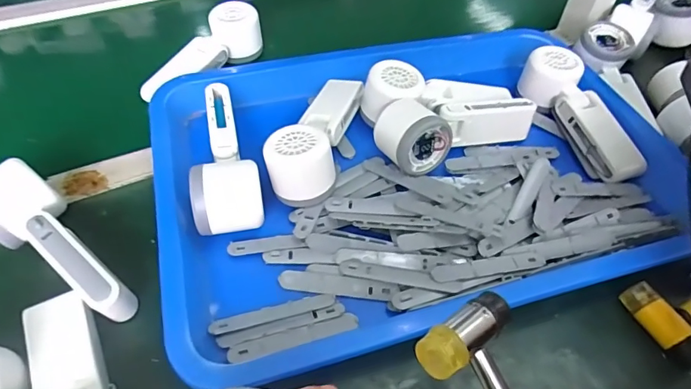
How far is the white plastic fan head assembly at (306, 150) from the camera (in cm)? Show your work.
Opposite edges: (332, 79), (294, 206)
Real span ≈ 12.8 cm
Apparent span = sqrt((332 - 294)^2 + (206 - 79)^2) = 133 px
Focal length ≈ 460 px
Distance = focal length * real span / apparent span = 460 * 12.8 / 133 = 44.3 cm
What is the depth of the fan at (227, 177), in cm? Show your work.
Opposite edges: (211, 84), (231, 232)
Real span ≈ 13.6 cm
Apparent span = sqrt((231 - 211)^2 + (232 - 84)^2) = 149 px
Distance = focal length * real span / apparent span = 460 * 13.6 / 149 = 42.0 cm
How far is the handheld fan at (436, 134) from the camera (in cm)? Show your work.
Opposite edges: (373, 136), (526, 136)
Real span ≈ 14.8 cm
Apparent span = 526 - 373 = 153 px
Distance = focal length * real span / apparent span = 460 * 14.8 / 153 = 44.5 cm
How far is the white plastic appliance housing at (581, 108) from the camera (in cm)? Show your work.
Opposite edges: (531, 51), (637, 176)
Real span ≈ 17.1 cm
Apparent span = sqrt((637 - 531)^2 + (176 - 51)^2) = 164 px
Distance = focal length * real span / apparent span = 460 * 17.1 / 164 = 48.0 cm
